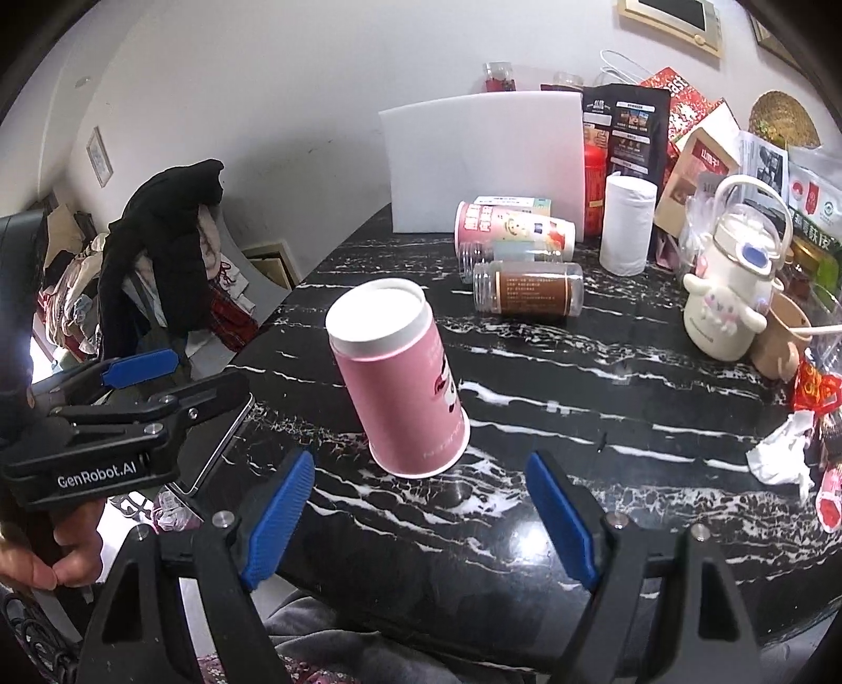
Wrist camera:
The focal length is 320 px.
Looking through the camera, the paper roll is about 30.1 centimetres away.
The physical width of the pink cup at (387, 348) comes out to 6.4 centimetres.
